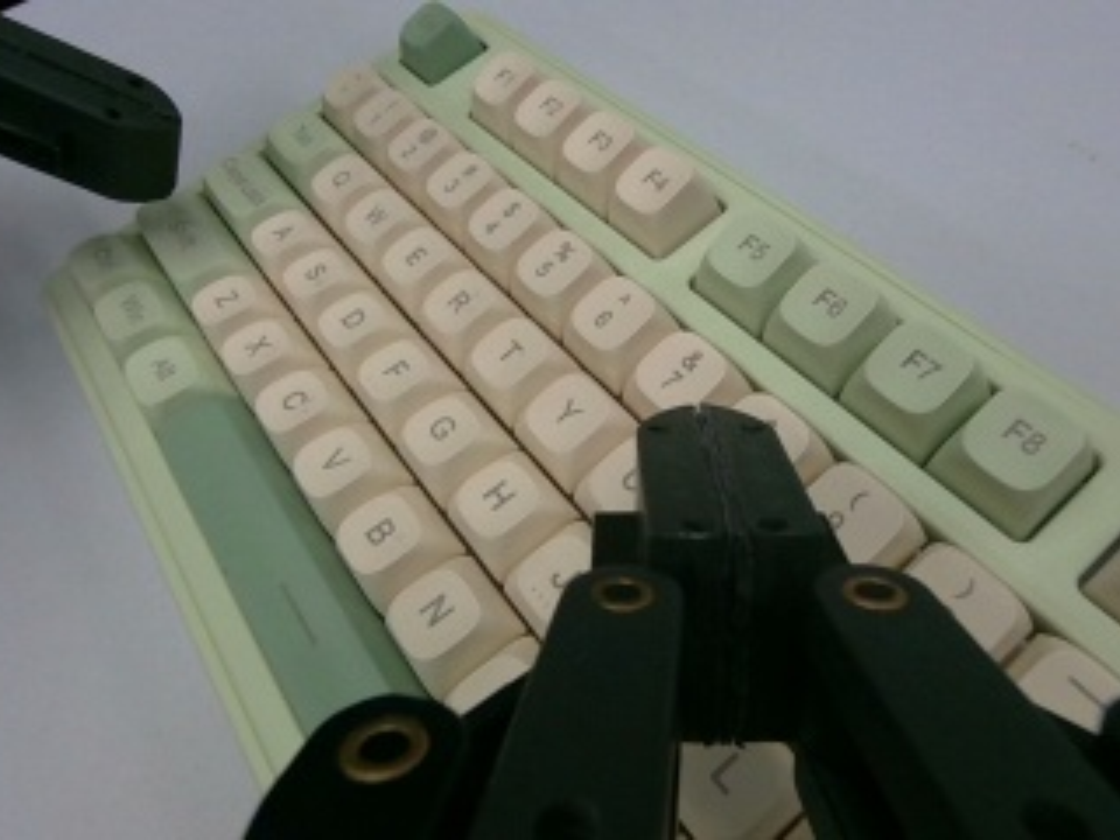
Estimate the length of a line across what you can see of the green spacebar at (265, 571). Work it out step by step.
Real size ≈ 1.8 cm
Endpoints: (233, 591), (322, 536)
Size in the image = √((322 - 233)² + (591 - 536)²) = 105 px
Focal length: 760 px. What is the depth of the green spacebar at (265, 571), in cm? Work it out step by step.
Distance from the camera = focal length · real size / size in the image = 760 · 1.8 / 105 = 13.0 cm
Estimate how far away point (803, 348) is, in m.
0.133
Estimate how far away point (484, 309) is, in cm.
15.3
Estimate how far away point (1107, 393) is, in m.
0.157
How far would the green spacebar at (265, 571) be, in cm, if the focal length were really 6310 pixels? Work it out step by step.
Distance from the camera = focal length · real size / size in the image = 6310 · 1.8 / 105 = 108.2 cm
